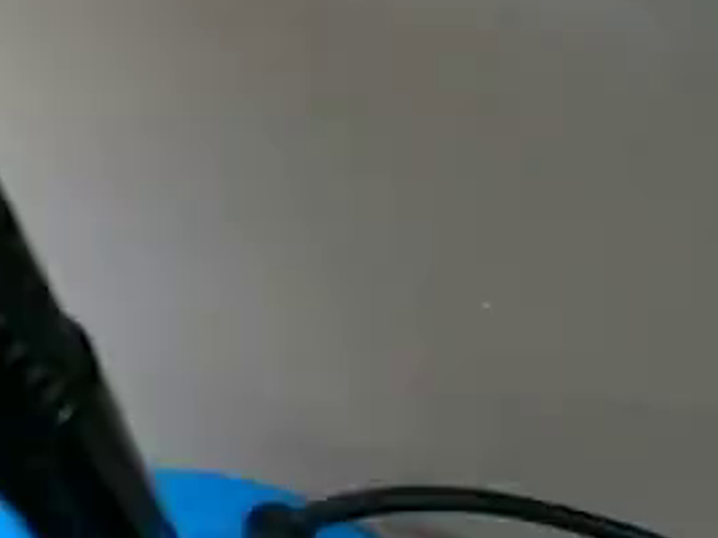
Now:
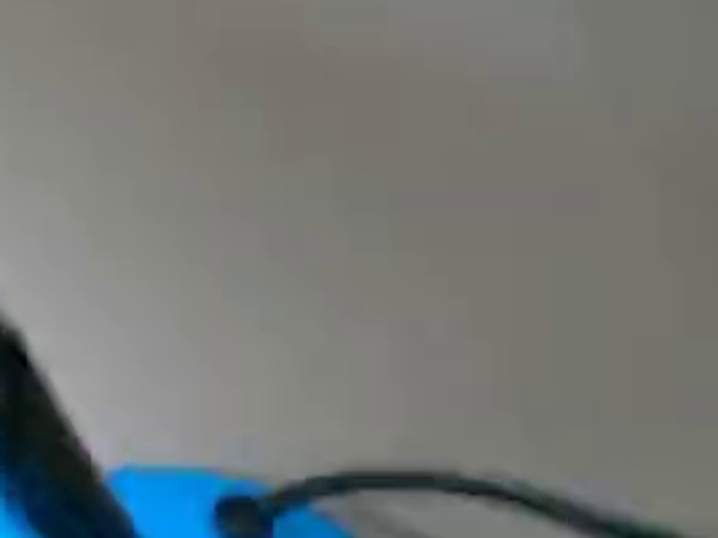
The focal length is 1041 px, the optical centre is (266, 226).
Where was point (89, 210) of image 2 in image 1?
[111, 191]
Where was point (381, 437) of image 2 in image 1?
[427, 447]
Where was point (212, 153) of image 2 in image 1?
[244, 131]
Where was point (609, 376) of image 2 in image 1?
[679, 383]
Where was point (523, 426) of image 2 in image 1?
[584, 438]
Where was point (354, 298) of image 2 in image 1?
[398, 292]
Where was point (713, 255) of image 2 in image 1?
out of view
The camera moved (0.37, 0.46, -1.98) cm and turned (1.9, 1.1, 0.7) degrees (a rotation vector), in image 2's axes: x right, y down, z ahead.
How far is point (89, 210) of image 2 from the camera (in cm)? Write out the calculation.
Same point in image 1: (111, 191)
Lens distortion: small
Corrected for the turn = (111, 191) rotated by (-1.9, -1.1, -0.7) degrees = (90, 228)
Disparity in y = 228 - 210 = 18 px
Pixels from centre = 228 - 226 = 2 px
Depth = (focal length · move down - pixels from centre · move ahead) / disparity = (1041 · 0.46 - 2 · (-1.98)) / 18 = (478.86 - (-3.96)) / 18 = 482.82 / 18 = 26.8 cm
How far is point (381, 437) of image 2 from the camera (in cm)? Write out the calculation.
Same point in image 1: (427, 447)
Lens distortion: small
Corrected for the turn = (427, 447) rotated by (-1.9, -1.1, -0.7) degrees = (411, 481)
Disparity in y = 481 - 437 = 44 px
Pixels from centre = 481 - 226 = 255 px
Depth = (focal length · move down - pixels from centre · move ahead) / disparity = (1041 · 0.46 - 255 · (-1.98)) / 44 = (478.86 - (-504.9)) / 44 = 983.76 / 44 = 22.4 cm
